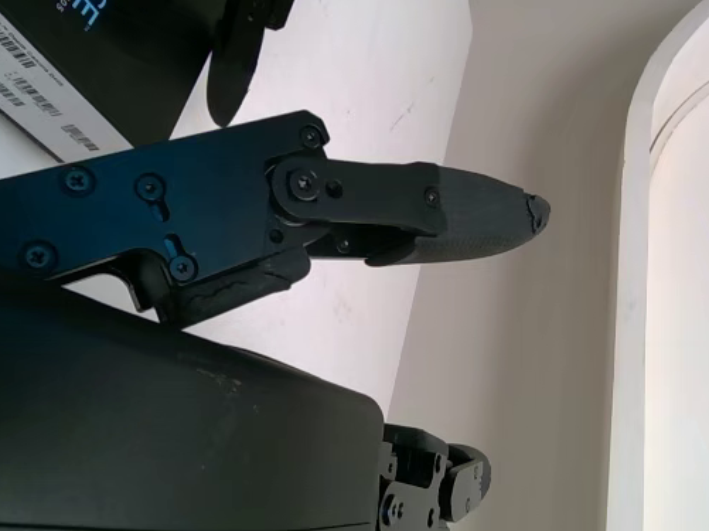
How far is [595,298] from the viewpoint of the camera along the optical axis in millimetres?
1084

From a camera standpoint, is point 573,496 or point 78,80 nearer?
point 78,80

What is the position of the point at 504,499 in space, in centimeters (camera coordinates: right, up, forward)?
(25.8, -40.2, 96.2)

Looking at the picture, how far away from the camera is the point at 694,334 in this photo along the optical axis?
0.928 meters

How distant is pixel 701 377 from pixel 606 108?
62.6cm

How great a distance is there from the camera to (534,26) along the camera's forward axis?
1.379 metres

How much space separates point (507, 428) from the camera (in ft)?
3.352

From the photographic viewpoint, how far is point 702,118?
1.108 meters

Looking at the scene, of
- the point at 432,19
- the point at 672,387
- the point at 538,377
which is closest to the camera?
the point at 432,19

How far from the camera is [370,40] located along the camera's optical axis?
0.551 metres

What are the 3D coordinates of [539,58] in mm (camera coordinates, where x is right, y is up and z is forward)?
(447, 499, 1337)

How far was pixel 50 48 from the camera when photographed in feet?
0.566

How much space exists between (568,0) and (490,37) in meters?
0.203

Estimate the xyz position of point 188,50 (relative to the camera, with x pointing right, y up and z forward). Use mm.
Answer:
(-70, 91, 233)

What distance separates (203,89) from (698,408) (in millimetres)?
898

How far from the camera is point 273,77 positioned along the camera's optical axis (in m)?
0.382

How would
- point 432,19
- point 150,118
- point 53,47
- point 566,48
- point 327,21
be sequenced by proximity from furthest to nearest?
point 566,48 > point 432,19 > point 327,21 > point 150,118 > point 53,47

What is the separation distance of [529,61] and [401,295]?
0.861m

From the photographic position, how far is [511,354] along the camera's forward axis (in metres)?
1.080

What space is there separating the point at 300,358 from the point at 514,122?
1003mm

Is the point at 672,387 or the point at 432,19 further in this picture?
the point at 672,387

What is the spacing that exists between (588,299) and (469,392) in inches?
11.64

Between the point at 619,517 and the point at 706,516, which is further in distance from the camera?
the point at 706,516
